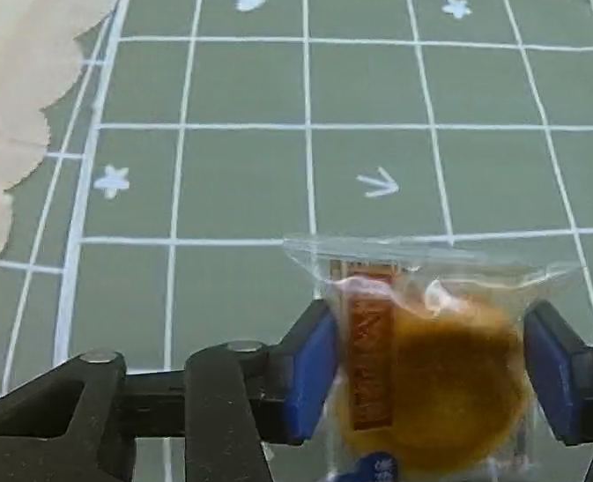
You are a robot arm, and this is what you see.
(1) What's the depth of the green checked tablecloth at (425, 18) in this frame (cm)?
Solution: 28.5 centimetres
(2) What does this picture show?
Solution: A black gripper with blue pads holds a clear plastic package with a round golden-brown item inside, above a green surface with a white grid and small white drawings.
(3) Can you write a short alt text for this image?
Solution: Robot gripper holding a clear-wrapped, golden-brown item over a green and white grid-patterned cloth.
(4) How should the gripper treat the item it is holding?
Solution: Grip it gently so that the contents of the thin plastic wrapper aren't crushed.
